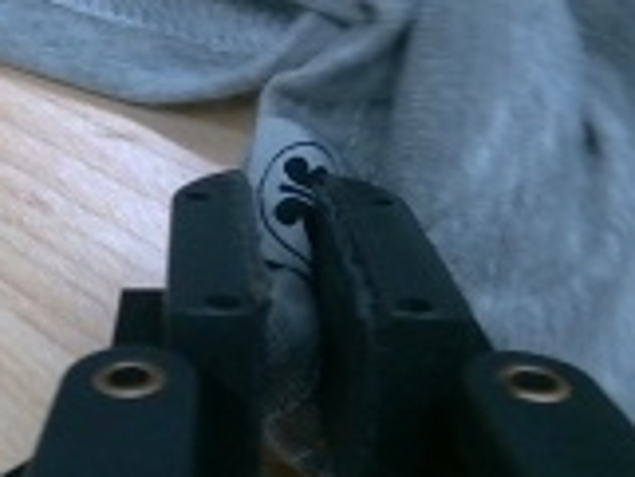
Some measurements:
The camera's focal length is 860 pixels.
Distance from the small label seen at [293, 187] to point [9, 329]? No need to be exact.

4 cm.

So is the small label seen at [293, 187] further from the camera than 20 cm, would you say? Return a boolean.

False

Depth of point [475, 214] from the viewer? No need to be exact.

10 cm.

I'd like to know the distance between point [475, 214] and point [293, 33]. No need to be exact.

4 cm.

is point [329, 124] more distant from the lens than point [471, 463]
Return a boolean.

True

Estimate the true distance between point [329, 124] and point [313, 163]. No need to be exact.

1 cm.

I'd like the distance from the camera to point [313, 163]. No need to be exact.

11 cm.

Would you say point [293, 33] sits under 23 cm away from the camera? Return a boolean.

True

